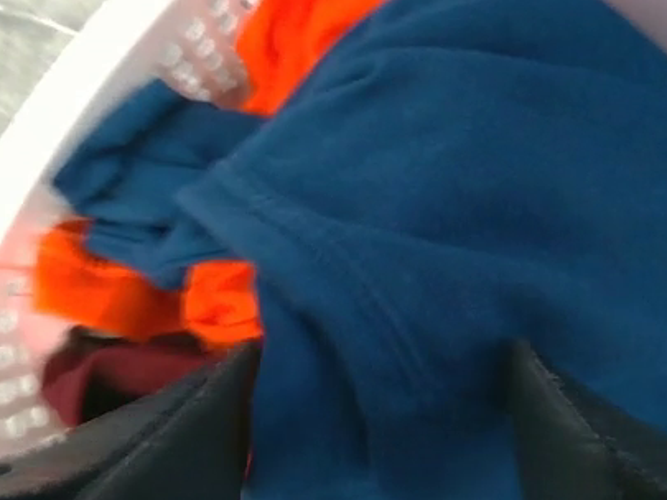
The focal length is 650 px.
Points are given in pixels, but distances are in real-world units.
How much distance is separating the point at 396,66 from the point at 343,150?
0.085ft

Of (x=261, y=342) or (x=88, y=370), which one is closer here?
(x=261, y=342)

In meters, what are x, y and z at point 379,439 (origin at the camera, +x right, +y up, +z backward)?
(0.009, -0.038, -0.129)

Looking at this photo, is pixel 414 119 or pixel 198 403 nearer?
pixel 198 403

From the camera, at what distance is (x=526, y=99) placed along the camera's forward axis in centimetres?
14.9

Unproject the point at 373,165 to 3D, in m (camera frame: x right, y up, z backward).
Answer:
(0.009, 0.019, -0.145)

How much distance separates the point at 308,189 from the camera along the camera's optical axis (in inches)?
5.82

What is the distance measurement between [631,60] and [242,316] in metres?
0.122

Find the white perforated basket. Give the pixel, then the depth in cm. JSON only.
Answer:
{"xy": [20, 201], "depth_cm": 20.7}

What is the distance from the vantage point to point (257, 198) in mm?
150

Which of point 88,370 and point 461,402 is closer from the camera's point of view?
point 461,402

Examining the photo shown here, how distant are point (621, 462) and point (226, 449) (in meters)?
0.077

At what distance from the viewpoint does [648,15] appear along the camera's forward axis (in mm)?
187

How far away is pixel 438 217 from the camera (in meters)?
0.136

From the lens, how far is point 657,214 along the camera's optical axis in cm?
14.5

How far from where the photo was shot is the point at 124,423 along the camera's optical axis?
0.327 feet

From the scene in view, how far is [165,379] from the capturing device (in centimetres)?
18.0

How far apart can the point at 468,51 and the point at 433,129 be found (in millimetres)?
25
